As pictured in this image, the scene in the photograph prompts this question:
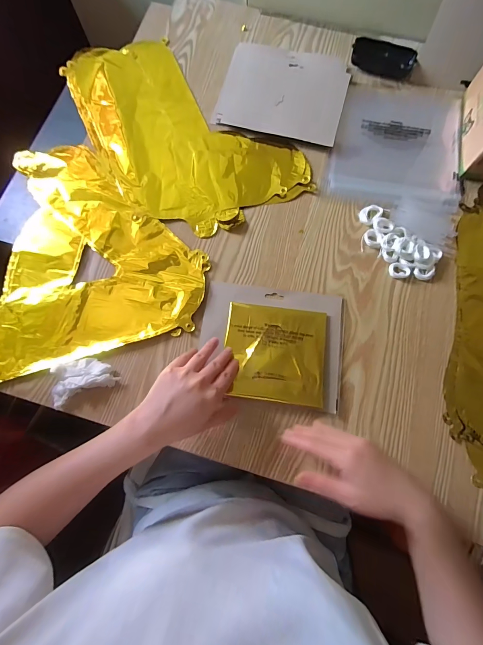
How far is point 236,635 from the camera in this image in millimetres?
210

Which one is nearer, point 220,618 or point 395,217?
point 220,618

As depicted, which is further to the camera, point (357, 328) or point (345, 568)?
point (345, 568)

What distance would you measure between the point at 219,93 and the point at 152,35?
20.6 cm

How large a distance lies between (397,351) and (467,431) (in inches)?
5.04

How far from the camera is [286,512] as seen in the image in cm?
45.0

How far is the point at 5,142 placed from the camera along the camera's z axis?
99.3cm

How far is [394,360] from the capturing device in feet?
1.46

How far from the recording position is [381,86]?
59.0 cm

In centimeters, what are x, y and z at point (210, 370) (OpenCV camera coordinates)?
(-3.8, 5.8, 38.6)

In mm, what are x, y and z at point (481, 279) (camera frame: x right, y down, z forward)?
(359, -64, 478)

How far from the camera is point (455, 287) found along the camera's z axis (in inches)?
18.56

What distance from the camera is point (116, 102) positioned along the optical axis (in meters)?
0.57

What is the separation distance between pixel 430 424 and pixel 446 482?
0.07 metres

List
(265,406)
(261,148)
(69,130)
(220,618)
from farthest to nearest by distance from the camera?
(69,130) → (261,148) → (265,406) → (220,618)

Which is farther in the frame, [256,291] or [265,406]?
[256,291]

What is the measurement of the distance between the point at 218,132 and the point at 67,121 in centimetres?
30.3

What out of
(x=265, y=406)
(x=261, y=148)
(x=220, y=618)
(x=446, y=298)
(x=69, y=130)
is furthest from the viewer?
(x=69, y=130)

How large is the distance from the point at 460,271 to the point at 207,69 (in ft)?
1.85

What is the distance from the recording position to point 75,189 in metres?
0.52

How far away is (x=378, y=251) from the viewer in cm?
48.3

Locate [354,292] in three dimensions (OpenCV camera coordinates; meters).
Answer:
(0.166, -0.044, 0.471)

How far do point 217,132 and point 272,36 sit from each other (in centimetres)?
25.1
